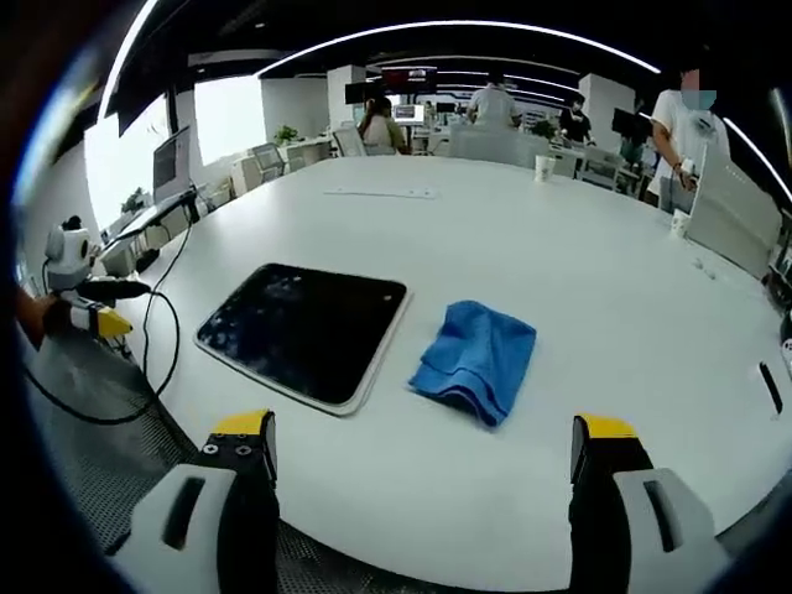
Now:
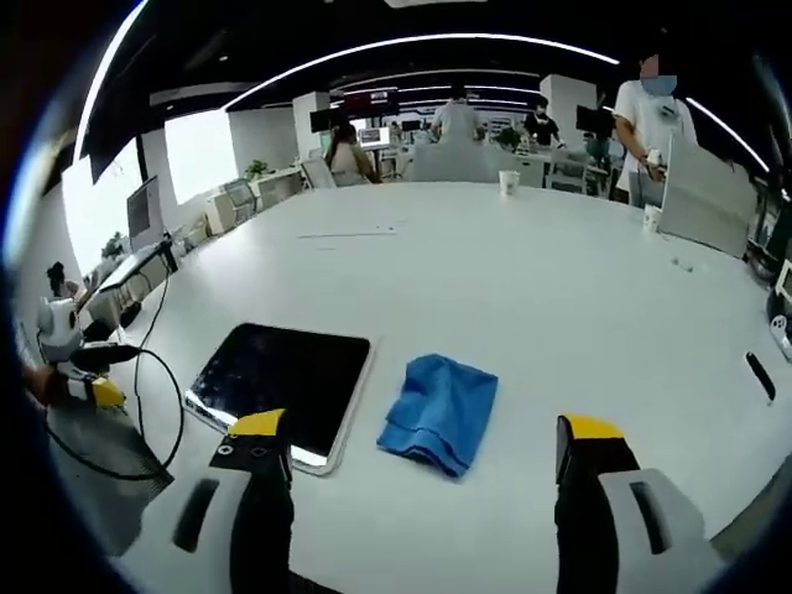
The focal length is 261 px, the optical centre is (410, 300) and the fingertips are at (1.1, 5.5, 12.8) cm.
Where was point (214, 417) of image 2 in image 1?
[227, 355]
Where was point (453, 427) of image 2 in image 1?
[493, 374]
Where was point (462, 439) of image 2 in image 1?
[500, 387]
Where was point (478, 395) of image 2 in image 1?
[515, 346]
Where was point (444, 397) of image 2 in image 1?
[485, 344]
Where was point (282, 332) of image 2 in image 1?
[311, 273]
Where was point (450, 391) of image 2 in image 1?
[490, 338]
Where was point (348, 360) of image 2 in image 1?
[381, 303]
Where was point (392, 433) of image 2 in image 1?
[427, 375]
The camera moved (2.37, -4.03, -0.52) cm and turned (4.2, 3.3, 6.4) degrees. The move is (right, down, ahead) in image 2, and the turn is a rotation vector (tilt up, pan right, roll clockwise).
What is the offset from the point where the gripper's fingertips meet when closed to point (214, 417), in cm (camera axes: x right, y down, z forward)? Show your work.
Same point in image 1: (227, 355)
Lens distortion: too large to triangulate
Estimated depth ≈ 20.7 cm
Right of the camera ≈ -21.9 cm
Down from the camera ≈ 13.1 cm
From the fingertips = (right, down, depth) - fingertips = (-21.9, 13.1, 20.7) - (1.1, 5.5, 12.8) = (-23.0, 7.6, 7.9) cm
Between the fingers? no
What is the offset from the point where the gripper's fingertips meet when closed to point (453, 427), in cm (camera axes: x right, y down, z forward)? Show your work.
Same point in image 1: (493, 374)
Lens distortion: too large to triangulate
Estimated depth ≈ 19.0 cm
Right of the camera ≈ 3.4 cm
Down from the camera ≈ 10.2 cm
From the fingertips = (right, down, depth) - fingertips = (3.4, 10.2, 19.0) - (1.1, 5.5, 12.8) = (2.3, 4.7, 6.2) cm
Between the fingers? no
